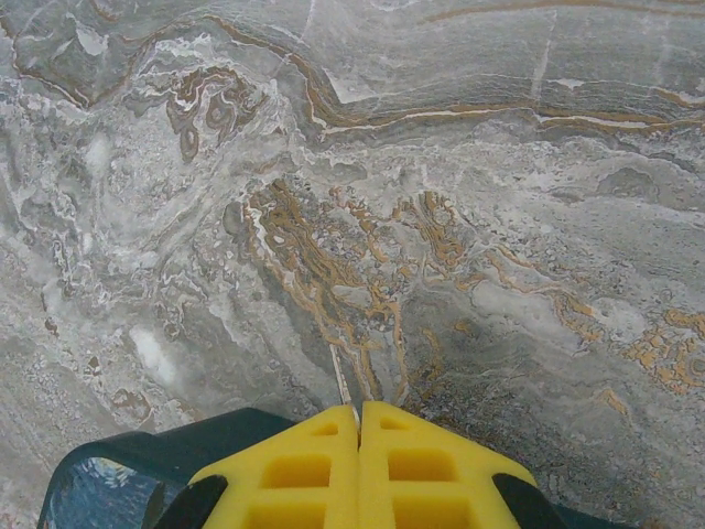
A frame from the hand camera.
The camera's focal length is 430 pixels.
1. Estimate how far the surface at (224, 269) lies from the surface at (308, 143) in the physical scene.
Straight line: 2.6 inches.
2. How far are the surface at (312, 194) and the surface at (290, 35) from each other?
They're about 3.1 inches apart.
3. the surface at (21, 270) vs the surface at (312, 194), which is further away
the surface at (21, 270)
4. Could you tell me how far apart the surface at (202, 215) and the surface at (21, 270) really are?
About 4.4 inches, straight-line.
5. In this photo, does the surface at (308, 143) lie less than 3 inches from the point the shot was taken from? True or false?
false
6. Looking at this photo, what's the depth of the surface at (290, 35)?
Around 7.9 inches.
